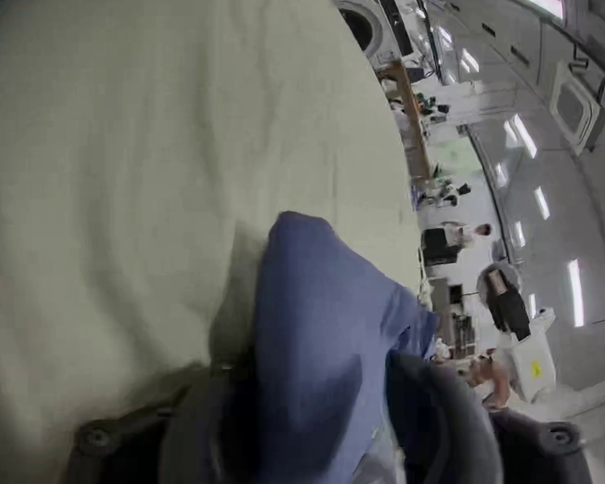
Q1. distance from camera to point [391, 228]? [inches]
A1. 17.0 in.

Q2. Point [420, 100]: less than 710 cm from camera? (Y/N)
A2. Y.

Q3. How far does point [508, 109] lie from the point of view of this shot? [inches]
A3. 171.2 in.

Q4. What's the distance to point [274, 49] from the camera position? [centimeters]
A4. 14.1 cm.

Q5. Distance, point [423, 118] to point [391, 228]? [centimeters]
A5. 460.6 cm.

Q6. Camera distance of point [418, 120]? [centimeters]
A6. 156.7 cm.

